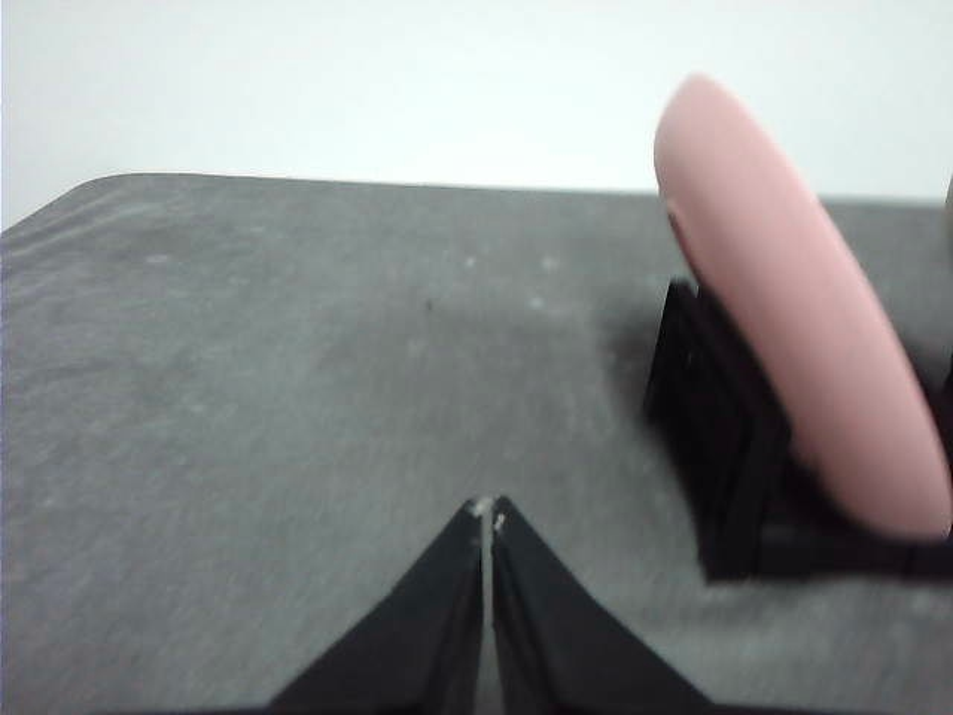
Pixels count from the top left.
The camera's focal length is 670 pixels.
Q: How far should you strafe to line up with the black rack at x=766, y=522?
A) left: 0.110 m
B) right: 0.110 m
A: B
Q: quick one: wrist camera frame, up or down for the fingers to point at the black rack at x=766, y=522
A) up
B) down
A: B
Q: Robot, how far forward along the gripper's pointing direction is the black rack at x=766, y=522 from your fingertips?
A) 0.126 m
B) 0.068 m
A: A
